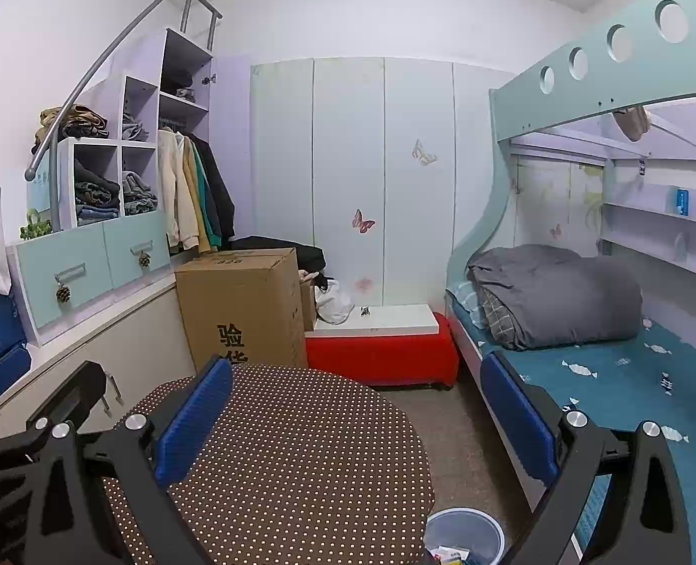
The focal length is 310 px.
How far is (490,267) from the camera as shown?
150.1cm

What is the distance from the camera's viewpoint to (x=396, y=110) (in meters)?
1.504

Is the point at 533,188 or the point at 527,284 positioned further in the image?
the point at 533,188

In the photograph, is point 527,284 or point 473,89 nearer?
point 527,284

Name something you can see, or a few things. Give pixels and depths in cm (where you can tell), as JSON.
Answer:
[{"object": "round table", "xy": [295, 461], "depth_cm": 41.1}, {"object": "bunk bed", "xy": [621, 376]}, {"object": "tall cardboard box", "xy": [242, 306], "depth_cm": 110.7}, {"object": "rolled grey duvet", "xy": [555, 296], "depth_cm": 110.3}, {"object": "small translucent trash bin", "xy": [465, 541]}, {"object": "low red bench", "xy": [385, 351], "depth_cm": 152.4}]

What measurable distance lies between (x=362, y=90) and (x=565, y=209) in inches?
57.04

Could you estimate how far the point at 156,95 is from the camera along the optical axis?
988 millimetres

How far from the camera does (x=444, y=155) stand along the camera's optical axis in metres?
1.556

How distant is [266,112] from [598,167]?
2.161 meters

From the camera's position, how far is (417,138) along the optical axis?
1.544 metres

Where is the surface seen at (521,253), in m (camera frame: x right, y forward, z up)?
(0.967, 1.519, 0.155)

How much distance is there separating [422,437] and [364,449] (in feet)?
3.330

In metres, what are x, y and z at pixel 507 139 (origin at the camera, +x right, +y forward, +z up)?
(0.850, 1.355, 0.752)

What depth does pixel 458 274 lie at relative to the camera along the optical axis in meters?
1.725

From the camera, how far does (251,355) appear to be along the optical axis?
117.5 cm

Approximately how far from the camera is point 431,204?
5.408 feet

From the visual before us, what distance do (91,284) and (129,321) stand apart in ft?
0.606

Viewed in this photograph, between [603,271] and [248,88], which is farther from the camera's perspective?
[248,88]
